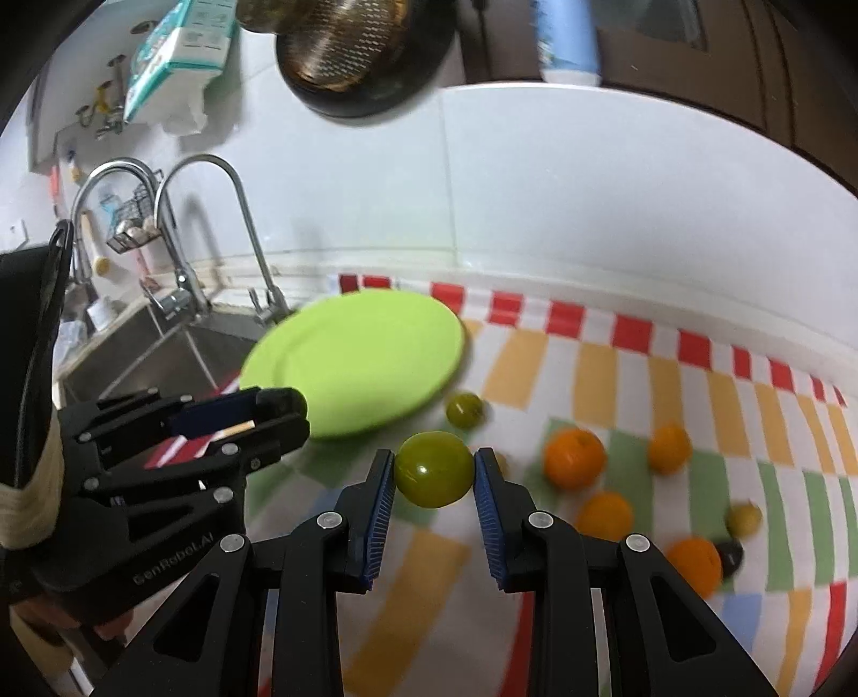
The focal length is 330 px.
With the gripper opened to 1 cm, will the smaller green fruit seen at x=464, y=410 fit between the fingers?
no
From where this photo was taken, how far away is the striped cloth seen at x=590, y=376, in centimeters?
26.6
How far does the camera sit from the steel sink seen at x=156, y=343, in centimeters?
46.8
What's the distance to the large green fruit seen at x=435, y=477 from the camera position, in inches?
4.1
